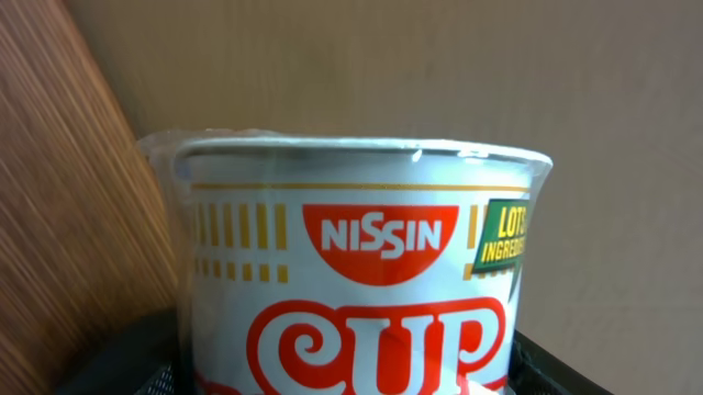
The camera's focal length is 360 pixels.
please estimate depth for the spot at (85, 117)
Tell me briefly. Answer: I'd estimate 172 millimeters.
distance camera the spot at (147, 200)
Tell me briefly. Answer: Roughly 198 millimeters.
What's farther from the viewpoint: the spot at (211, 193) or the spot at (169, 136)? Tell me briefly. Answer: I'd go with the spot at (169, 136).
Length of the straight line joining the spot at (211, 193) and the spot at (85, 117)? Tell me briefly. Answer: roughly 158 millimeters
Nearer to camera: the spot at (121, 202), or the spot at (385, 51)? Tell me briefly. Answer: Closer: the spot at (385, 51)
camera to the spot at (211, 38) distance pls
Tell me briefly. Answer: The depth is 172 millimeters.
